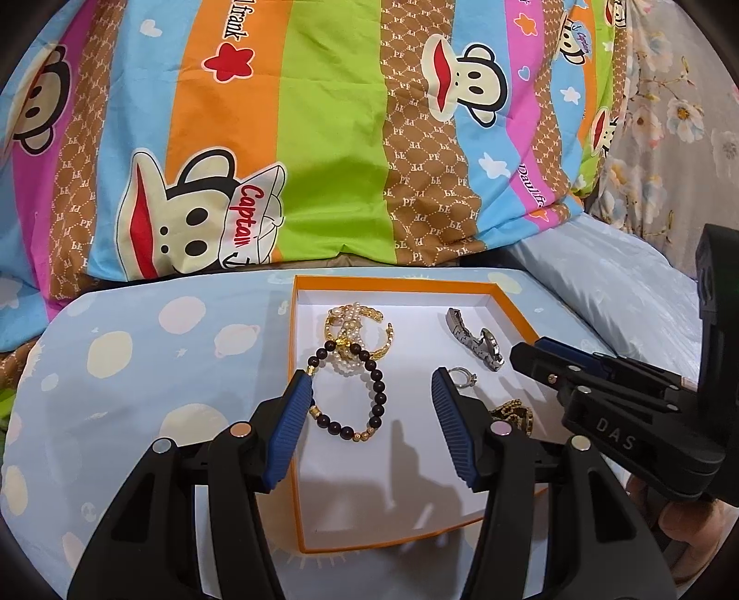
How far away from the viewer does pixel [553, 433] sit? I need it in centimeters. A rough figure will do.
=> 17
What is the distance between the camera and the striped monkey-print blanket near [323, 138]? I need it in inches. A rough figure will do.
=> 12
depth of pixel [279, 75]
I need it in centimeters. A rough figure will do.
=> 27
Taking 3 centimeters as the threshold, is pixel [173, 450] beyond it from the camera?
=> Yes.
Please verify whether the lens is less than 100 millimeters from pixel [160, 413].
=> No.
